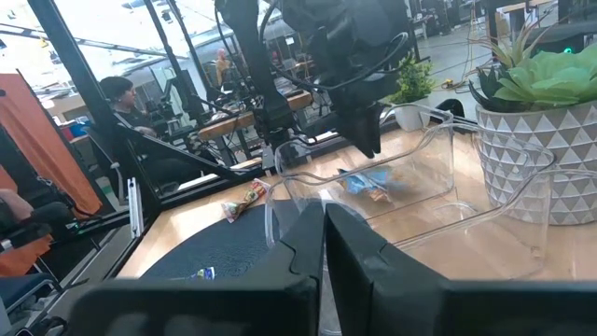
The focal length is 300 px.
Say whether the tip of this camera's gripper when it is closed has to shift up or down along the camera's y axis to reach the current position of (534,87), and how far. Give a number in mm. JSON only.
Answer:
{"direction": "up", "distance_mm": 92}

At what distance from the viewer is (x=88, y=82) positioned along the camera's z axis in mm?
675

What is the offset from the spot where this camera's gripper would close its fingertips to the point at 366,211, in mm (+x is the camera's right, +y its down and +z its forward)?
(94, 49, 351)

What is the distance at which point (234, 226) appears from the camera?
22.01 inches

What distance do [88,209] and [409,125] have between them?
3354mm

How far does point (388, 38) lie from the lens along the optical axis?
39.9cm

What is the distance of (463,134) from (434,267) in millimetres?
388

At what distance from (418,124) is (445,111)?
0.068m

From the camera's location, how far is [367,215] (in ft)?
1.470

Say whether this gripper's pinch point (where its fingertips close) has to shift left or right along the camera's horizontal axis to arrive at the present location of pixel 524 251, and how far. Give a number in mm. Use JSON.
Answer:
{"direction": "right", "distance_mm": 214}

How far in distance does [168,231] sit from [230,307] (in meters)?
0.678

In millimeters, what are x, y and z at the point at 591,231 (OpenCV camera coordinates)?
(288, 62, 293)

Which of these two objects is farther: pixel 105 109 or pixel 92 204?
pixel 92 204

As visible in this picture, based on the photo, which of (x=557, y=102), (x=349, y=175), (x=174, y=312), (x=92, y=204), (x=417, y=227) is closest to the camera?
(x=174, y=312)

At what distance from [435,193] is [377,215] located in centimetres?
9.2

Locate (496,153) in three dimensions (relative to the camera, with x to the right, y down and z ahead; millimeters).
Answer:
(217, -15, 327)

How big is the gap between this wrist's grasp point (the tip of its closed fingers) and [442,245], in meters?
0.287

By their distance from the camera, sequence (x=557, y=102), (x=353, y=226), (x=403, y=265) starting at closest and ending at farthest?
(x=403, y=265) → (x=353, y=226) → (x=557, y=102)

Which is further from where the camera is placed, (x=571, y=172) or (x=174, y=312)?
(x=571, y=172)

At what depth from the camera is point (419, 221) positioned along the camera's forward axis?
15.52 inches

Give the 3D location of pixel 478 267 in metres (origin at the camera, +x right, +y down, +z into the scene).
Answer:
(0.179, 0.099, 0.296)

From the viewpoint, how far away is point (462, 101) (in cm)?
70.6

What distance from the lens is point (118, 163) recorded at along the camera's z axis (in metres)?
0.722

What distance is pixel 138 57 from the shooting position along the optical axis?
3262mm

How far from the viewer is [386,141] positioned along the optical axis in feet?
2.337

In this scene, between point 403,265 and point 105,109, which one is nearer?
point 403,265

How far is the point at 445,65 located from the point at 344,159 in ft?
15.373
